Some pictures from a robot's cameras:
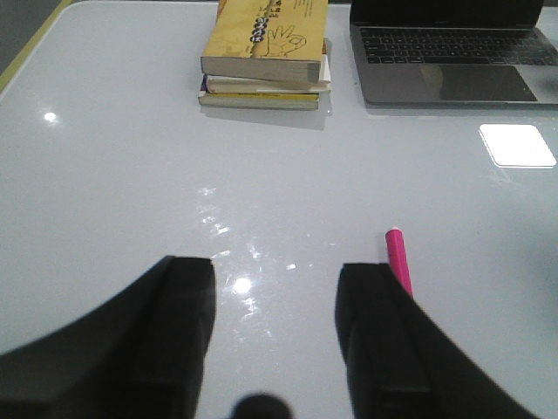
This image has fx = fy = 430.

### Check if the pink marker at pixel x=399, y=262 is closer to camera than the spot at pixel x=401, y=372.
Nope.

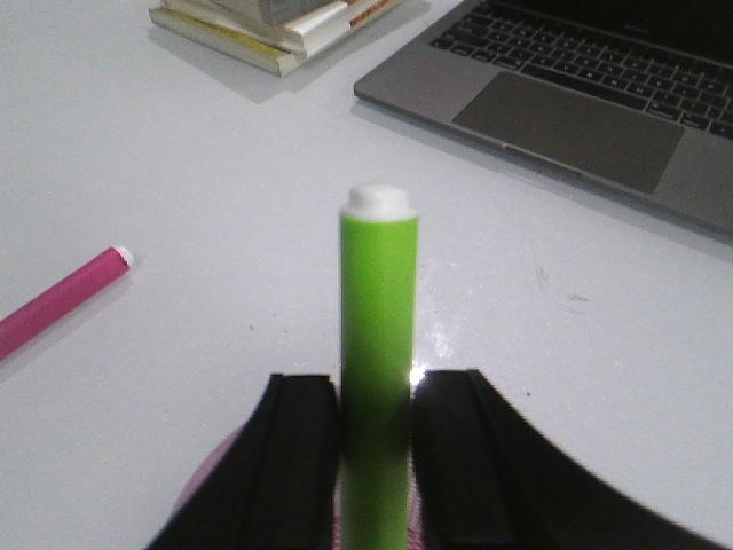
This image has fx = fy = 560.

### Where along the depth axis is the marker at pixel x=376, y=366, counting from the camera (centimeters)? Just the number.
10.5

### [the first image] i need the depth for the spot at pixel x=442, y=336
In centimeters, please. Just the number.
8.5

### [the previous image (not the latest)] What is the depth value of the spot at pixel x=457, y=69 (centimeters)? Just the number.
60.1

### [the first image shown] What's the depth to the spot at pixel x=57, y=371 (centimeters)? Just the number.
6.5

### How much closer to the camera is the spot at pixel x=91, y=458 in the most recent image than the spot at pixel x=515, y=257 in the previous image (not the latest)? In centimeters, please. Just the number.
15.9

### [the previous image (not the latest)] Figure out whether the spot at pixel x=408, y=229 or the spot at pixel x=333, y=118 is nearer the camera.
spot at pixel x=408, y=229

